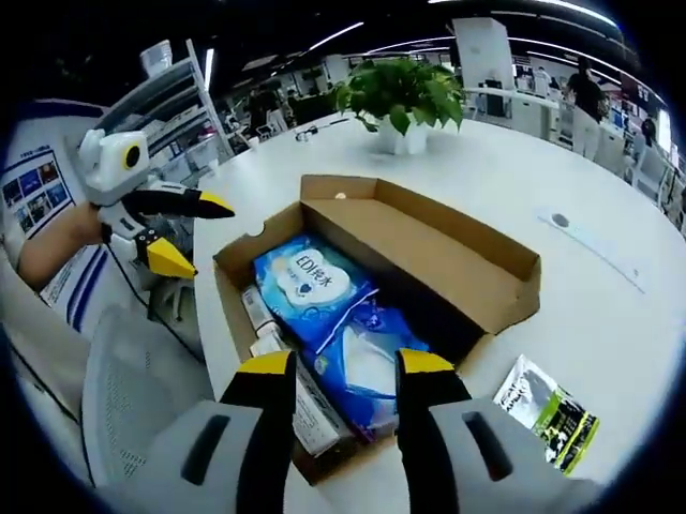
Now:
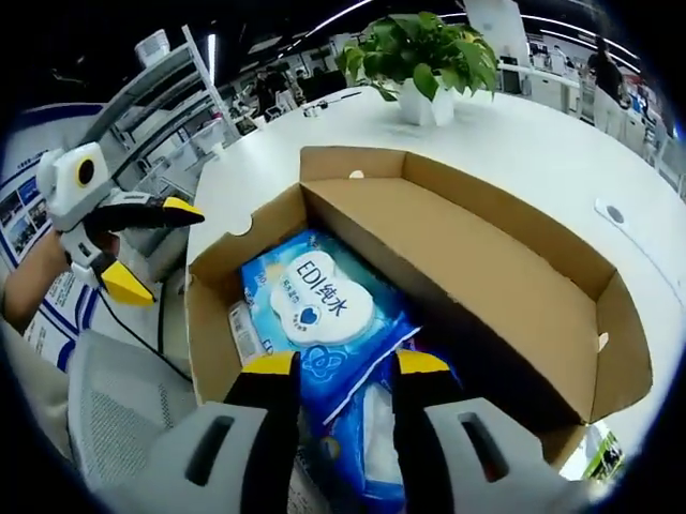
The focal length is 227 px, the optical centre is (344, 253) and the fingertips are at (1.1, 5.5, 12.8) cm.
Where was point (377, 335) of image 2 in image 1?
[352, 297]
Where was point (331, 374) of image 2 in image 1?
[321, 321]
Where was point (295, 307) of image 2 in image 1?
[296, 284]
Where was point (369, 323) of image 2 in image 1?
[347, 291]
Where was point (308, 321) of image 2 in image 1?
[305, 291]
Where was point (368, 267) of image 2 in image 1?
[346, 257]
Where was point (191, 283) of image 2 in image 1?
[216, 268]
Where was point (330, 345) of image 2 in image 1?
[321, 305]
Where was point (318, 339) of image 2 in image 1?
[312, 302]
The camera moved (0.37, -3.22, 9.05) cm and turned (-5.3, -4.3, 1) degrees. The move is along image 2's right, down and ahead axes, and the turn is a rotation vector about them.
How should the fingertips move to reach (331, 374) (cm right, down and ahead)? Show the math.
Same point in image 1: (321, 321)
Lens distortion: too large to triangulate
Depth by eye ≈ 13.5 cm
Right of the camera ≈ -0.8 cm
Down from the camera ≈ 8.1 cm
From the fingertips = (right, down, depth) - fingertips = (-0.8, 8.1, 13.5) - (1.1, 5.5, 12.8) = (-1.9, 2.6, 0.7) cm
Between the fingers? no
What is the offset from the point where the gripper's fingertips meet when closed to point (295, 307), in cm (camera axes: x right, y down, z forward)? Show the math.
Same point in image 1: (296, 284)
Lens distortion: small
Corrected for the turn = (296, 284) rotated by (5.3, 4.3, -1) degrees = (314, 263)
Parallax in y = 263 - 307 = -44 px
Pixels from centre = 263 - 253 = 10 px
Depth = (focal length * move down - pixels from centre * move ahead) / parallax = (227 * (-3.22) - 10 * 9.05) / (-44) = (-730.94 - 90.5) / (-44) = -821.44 / (-44) = 18.7 cm
Right of the camera ≈ -4.2 cm
Down from the camera ≈ 4.7 cm
From the fingertips = (right, down, depth) - fingertips = (-4.2, 4.7, 18.7) - (1.1, 5.5, 12.8) = (-5.3, -0.8, 5.9) cm
Between the fingers? no
